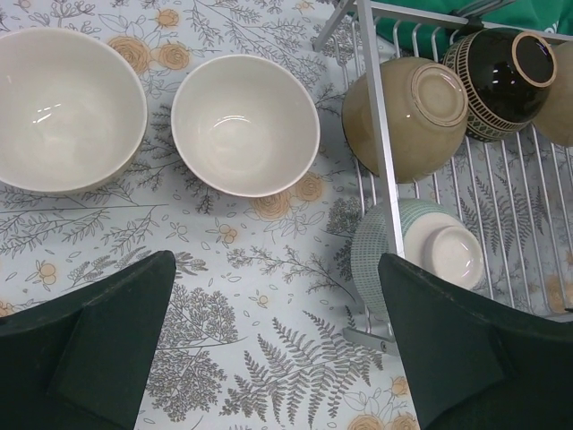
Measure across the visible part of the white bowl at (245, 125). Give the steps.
Actual size ≈ 11.4 cm
Edges: (191, 72), (298, 179)
Size in pixels = √((298 - 191)² + (179 - 72)²) = 151 px
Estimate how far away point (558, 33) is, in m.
0.425
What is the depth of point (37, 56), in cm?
24.6
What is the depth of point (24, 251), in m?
0.268
